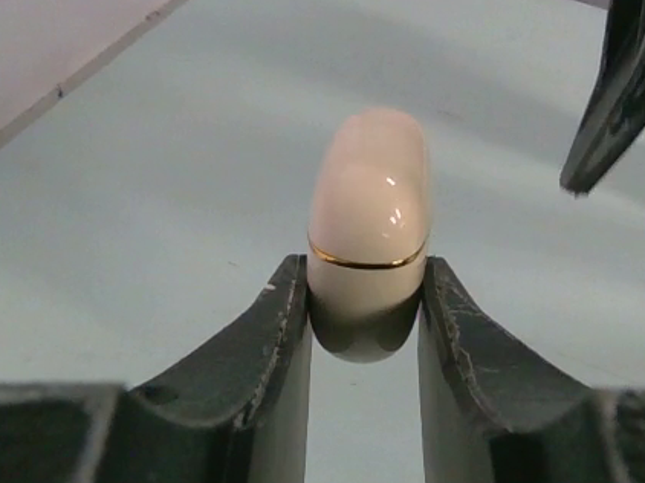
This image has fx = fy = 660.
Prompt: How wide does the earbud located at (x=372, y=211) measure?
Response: Approximately 0.9 inches.

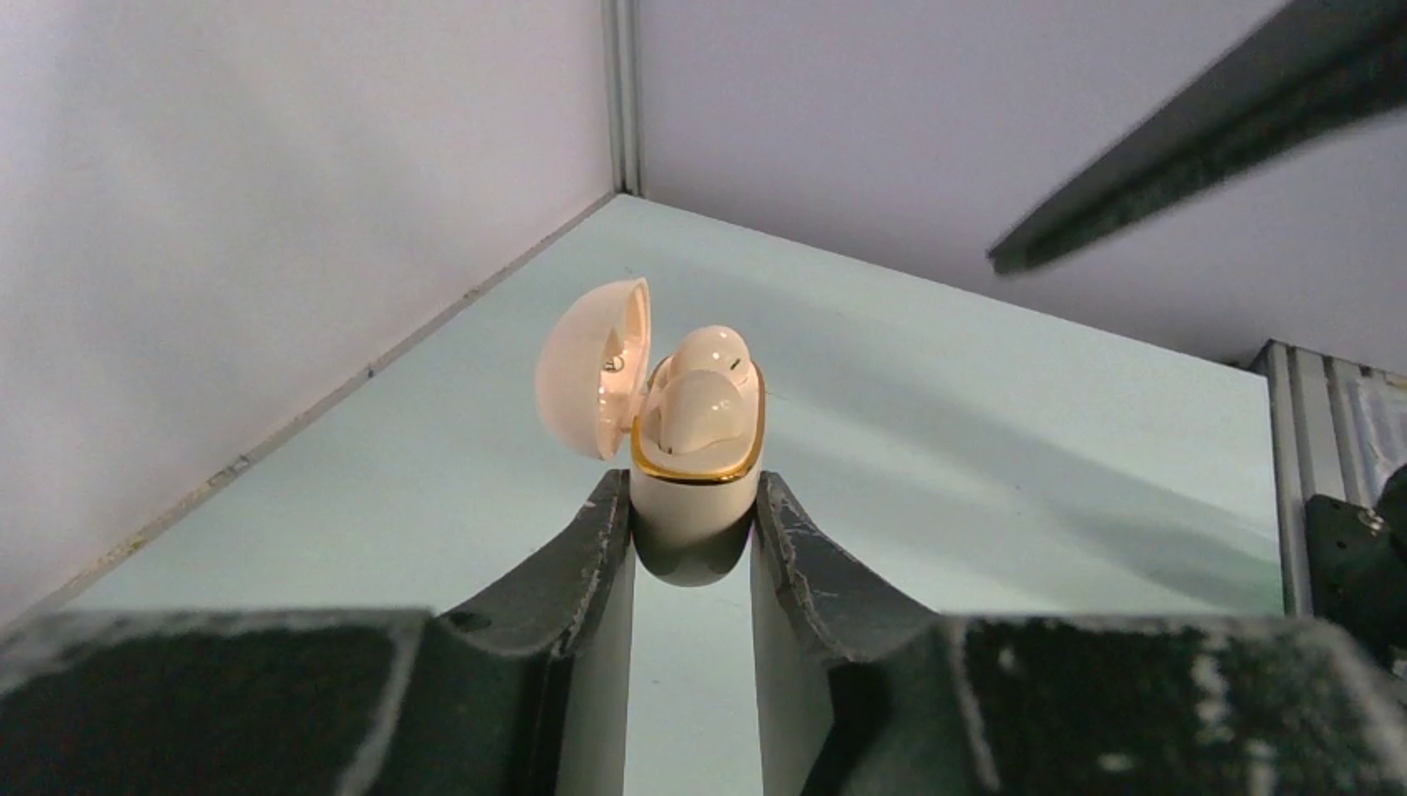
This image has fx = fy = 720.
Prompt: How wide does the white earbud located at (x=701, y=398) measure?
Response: Approximately 0.6 inches.

